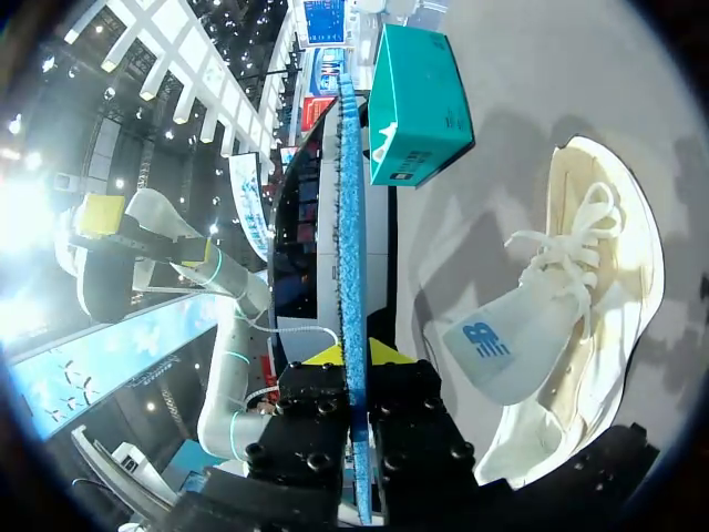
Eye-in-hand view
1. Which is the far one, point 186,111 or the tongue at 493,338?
Point 186,111 is farther.
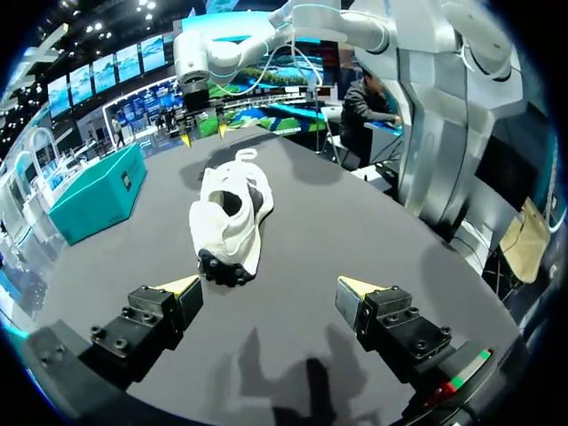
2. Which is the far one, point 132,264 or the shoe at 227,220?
Point 132,264 is farther.
